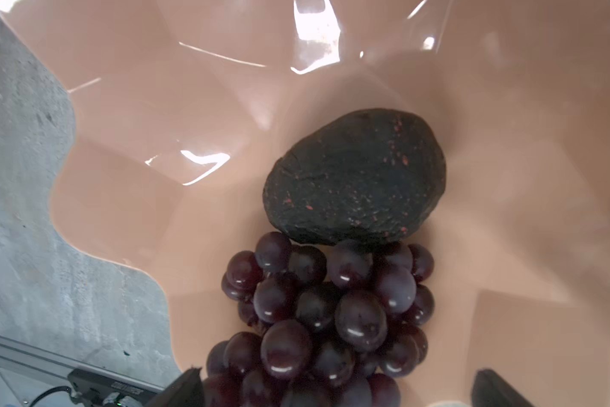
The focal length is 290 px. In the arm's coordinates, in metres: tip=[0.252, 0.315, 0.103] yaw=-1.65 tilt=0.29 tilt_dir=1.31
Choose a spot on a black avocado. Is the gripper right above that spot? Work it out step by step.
Black avocado: pixel (356, 182)
Where the gripper would land: (357, 347)
Gap right in the image ≈ -0.007 m
Gap up in the image ≈ 0.054 m
Image right, in the arm's axes = (cos(yaw), sin(yaw)) = (cos(-1.65), sin(-1.65)) = (-0.079, -0.997)
Image up, in the arm's axes = (-sin(yaw), cos(yaw)) = (0.997, -0.079)
Move = gap right × image right + gap up × image up = -0.007 × (-0.079, -0.997) + 0.054 × (0.997, -0.079) = (0.054, 0.003) m
New position = tip + move = (0.252, 0.315) + (0.054, 0.003) = (0.306, 0.318) m
Distance to move = √(0.054² + 0.003²) = 0.054 m
Lined up (within 0.02 m)? 0.054 ≥ 0.02, so no
